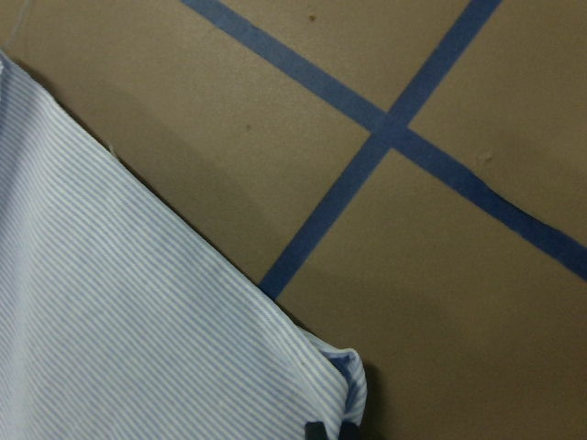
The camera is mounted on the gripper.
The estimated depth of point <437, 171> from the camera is 16.9 centimetres.
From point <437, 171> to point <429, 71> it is 4.2 centimetres.
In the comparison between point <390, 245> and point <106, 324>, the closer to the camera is point <390, 245>.
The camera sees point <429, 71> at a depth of 17.3 centimetres.
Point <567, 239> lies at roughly 15.5 centimetres from the camera.
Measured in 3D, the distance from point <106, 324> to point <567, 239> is 19.7 centimetres.
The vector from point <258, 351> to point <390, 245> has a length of 7.1 centimetres.
